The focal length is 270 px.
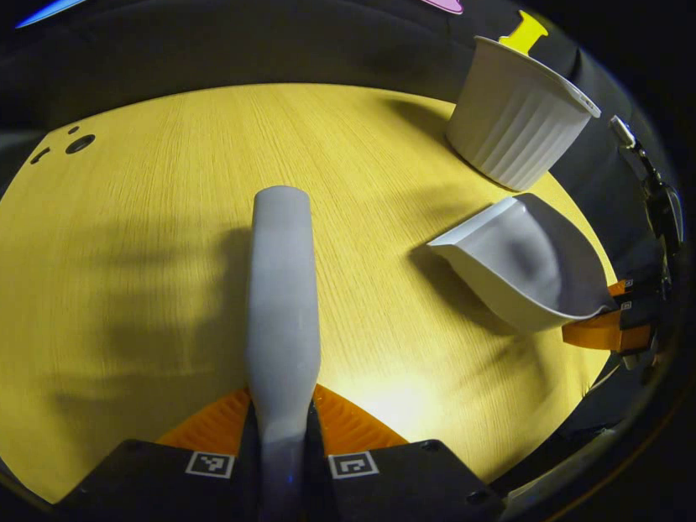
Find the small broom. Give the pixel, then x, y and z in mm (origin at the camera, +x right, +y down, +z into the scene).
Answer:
(282,294), at (-29, 18, 119)

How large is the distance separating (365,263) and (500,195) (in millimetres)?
268

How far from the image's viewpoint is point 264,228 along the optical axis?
0.446 ft

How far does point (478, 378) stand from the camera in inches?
7.44

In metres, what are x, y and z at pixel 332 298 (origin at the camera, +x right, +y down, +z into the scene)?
(-0.011, 0.030, 0.191)

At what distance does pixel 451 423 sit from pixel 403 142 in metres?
0.35

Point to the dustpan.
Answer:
(519,261)

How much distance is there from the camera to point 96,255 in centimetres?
14.9

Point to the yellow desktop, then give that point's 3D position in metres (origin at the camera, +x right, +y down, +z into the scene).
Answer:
[124,236], at (-0.182, -0.026, 0.165)

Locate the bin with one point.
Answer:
[519,122]

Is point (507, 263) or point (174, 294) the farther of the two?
point (507, 263)

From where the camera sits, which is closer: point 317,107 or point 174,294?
point 174,294

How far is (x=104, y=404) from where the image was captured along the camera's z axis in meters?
0.10

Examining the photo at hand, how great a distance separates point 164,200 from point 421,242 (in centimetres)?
23.4

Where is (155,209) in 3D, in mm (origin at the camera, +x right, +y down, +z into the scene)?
(-163, -54, 185)

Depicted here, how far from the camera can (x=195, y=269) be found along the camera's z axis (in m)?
0.17

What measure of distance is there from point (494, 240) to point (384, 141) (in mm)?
188

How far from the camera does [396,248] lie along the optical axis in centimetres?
22.8

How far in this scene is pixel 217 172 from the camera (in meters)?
0.22

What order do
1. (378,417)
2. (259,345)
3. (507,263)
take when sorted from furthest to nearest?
(507,263) > (378,417) > (259,345)

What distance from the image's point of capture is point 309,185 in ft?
0.78
